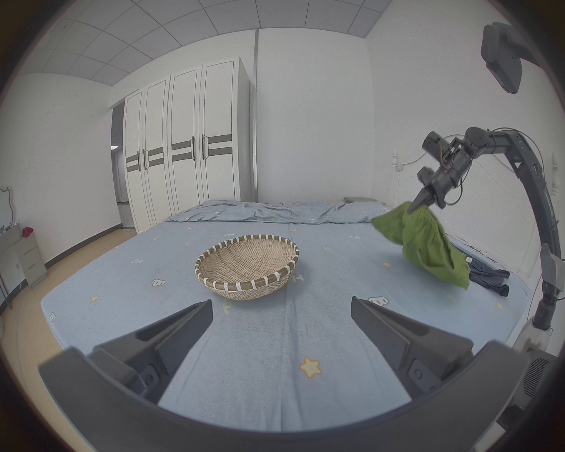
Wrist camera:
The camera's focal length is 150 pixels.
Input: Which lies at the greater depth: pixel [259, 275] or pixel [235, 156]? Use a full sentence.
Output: Of the two, pixel [259, 275] and pixel [235, 156], the farther is pixel [235, 156].
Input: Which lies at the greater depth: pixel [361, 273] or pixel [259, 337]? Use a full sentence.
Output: Of the two, pixel [361, 273] and pixel [259, 337], the farther is pixel [361, 273].
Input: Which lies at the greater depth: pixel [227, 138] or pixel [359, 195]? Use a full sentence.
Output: Of the two, pixel [227, 138] and pixel [359, 195], the farther is pixel [359, 195].
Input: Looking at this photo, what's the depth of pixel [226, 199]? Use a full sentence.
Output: Pixel [226, 199] lies at roughly 1.44 m from the camera.
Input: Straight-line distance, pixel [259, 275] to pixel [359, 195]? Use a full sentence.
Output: Measured in 3D, the distance from pixel [259, 275] to pixel [359, 195] is 1.91 m.
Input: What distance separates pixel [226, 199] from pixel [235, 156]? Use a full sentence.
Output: The straight-line distance between pixel [226, 199] and pixel [235, 156] is 0.42 m.
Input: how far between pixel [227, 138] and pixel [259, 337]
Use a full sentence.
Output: The 3D distance between pixel [227, 138] and pixel [259, 337] comes to 1.50 m.
